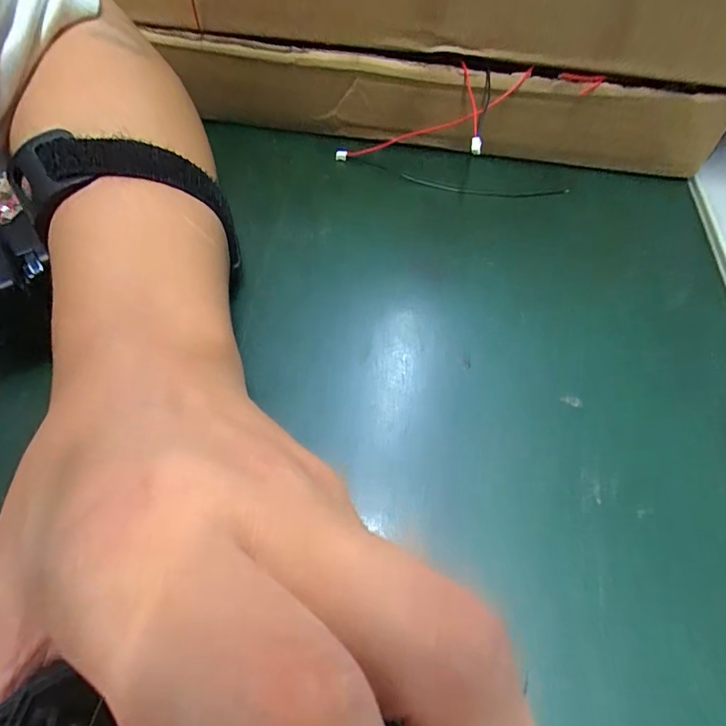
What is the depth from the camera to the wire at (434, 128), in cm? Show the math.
Opposite edges: (336, 160), (531, 69)
Real size across the line of sight ≈ 13.4 cm
Size in the image = sqrt((531 - 336)^2 + (160 - 69)^2) = 215 px
Focal length ≈ 430 px
Depth = focal length * real size / size in the image = 430 * 13.4 / 215 = 26.8 cm
